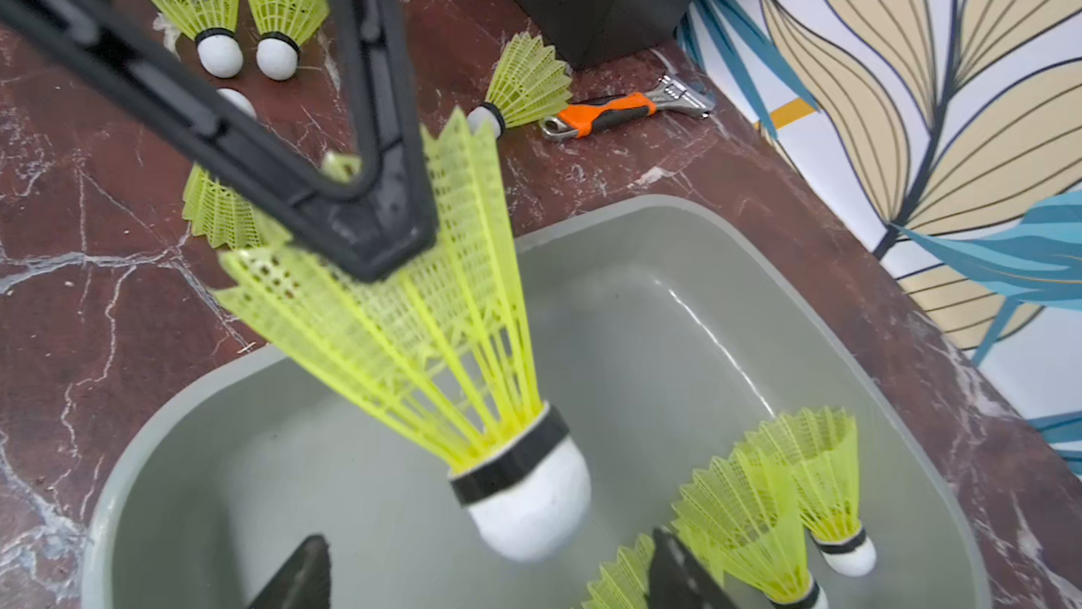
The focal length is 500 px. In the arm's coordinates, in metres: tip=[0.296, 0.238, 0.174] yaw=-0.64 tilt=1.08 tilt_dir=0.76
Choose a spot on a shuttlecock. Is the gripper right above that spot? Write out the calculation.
Shuttlecock: at (450, 331)
Spot straight below the gripper: (491, 560)
Error right in the picture ≈ -0.014 m
Error up in the picture ≈ 0.033 m
Picture right, in the arm's axes = (cos(yaw), sin(yaw)) = (cos(-0.64), sin(-0.64)) = (0.802, -0.597)
Picture up, in the arm's axes = (-sin(yaw), cos(yaw)) = (0.597, 0.802)
Move = error right · picture right + error up · picture up = -0.014 · (0.802, -0.597) + 0.033 · (0.597, 0.802) = (0.008, 0.035) m
Target = tip + move = (0.296, 0.238) + (0.008, 0.035) = (0.304, 0.273) m
Length of the move = √(0.008² + 0.035²) = 0.036 m
Lined up (within 0.02 m)? 0.036 ≥ 0.02, so no
